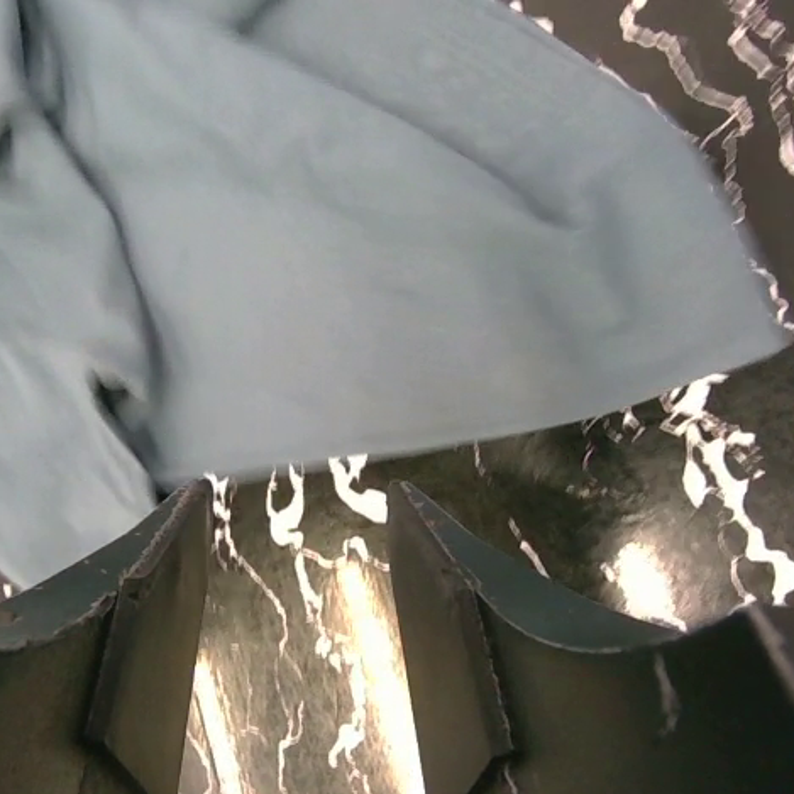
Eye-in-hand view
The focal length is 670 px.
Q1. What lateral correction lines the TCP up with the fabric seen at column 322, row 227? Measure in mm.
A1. Right by 11 mm

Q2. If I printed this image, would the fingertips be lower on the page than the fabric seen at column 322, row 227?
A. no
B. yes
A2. B. yes

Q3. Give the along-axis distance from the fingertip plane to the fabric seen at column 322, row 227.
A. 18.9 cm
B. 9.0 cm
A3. A. 18.9 cm

